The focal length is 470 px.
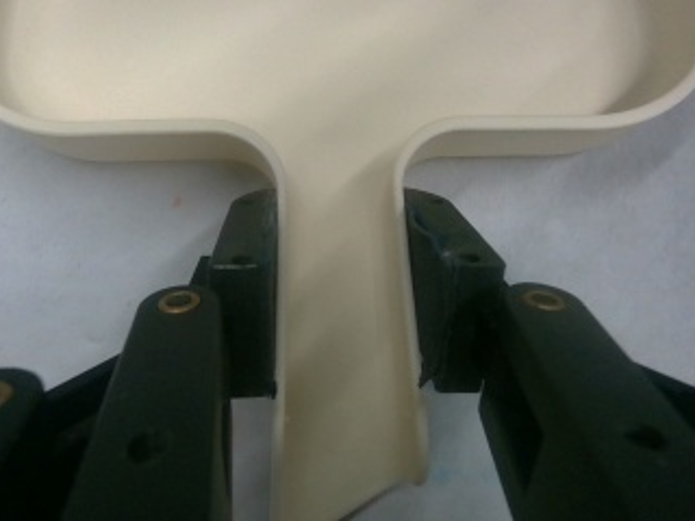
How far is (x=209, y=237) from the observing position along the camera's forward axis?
111mm

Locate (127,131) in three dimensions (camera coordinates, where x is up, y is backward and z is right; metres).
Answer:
(0.025, -0.087, -0.042)

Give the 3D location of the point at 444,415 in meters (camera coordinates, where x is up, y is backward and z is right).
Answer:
(-0.033, -0.101, 0.020)

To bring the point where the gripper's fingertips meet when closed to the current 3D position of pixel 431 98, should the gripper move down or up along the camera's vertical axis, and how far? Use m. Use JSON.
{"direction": "up", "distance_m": 0.034}

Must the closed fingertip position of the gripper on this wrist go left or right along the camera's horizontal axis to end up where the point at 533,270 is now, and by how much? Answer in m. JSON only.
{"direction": "right", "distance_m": 0.047}

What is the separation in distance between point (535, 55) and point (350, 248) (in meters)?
0.069

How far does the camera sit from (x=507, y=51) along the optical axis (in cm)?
12.0

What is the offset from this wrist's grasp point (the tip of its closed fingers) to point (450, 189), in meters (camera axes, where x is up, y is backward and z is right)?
(0.012, -0.008, 0.028)

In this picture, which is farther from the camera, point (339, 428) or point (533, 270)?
point (533, 270)

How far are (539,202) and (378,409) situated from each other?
65 mm

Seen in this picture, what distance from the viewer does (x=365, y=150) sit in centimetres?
10.9

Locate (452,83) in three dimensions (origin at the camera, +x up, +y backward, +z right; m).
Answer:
(0.043, -0.116, 0.025)

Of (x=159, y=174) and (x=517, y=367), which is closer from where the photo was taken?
(x=517, y=367)

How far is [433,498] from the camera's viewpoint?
100 mm

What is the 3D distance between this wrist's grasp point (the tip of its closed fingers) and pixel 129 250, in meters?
0.049

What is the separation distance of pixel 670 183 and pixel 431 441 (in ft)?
0.291

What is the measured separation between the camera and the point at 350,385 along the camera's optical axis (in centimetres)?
9.5

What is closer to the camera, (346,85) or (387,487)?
(387,487)

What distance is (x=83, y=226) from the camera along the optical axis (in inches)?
4.30

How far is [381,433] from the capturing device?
93 millimetres

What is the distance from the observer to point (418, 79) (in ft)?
0.381

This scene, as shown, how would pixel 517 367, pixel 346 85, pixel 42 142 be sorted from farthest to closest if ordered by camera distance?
pixel 346 85, pixel 42 142, pixel 517 367

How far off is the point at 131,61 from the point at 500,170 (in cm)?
9.4

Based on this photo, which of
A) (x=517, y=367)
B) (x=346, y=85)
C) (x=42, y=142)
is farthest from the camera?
(x=346, y=85)

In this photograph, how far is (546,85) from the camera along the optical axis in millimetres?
117

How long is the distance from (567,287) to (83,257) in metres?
0.115

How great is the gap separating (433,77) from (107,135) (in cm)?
7.6
